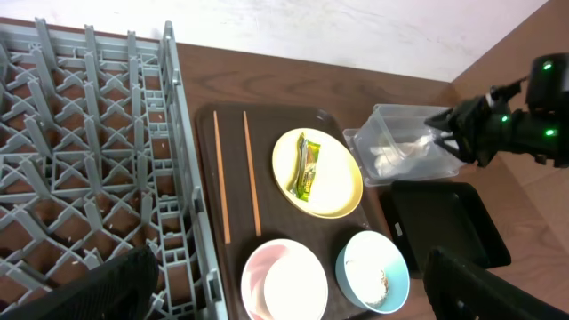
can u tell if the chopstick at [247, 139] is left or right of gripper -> Left.
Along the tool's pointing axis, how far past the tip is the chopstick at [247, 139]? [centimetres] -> 41.1 centimetres.
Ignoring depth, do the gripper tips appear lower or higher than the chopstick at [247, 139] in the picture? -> Lower.
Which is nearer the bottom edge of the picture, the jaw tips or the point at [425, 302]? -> The point at [425, 302].
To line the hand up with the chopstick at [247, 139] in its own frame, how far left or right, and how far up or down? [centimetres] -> Left: 7.0 centimetres and down: 12.2 centimetres.
